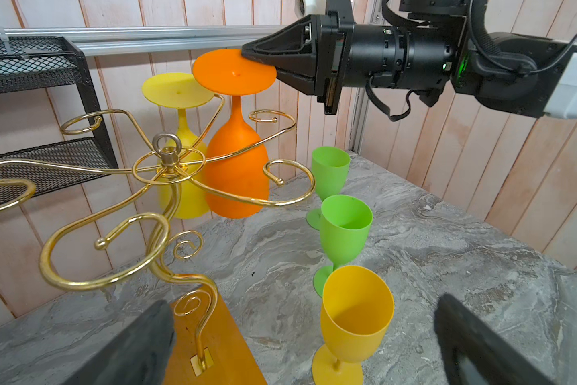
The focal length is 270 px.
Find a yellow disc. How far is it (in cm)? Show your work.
Position in the image: (330, 375)
Edges: (312, 368), (361, 368)
Span in the image = 361 − 312 = 49 px
Actual span ≈ 7.2 cm
Depth = focal length × actual span ÷ span in the image = 270 × 7.2 ÷ 49 = 39.7 cm
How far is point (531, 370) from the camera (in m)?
0.062
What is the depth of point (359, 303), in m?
0.361
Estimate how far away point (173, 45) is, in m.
0.414
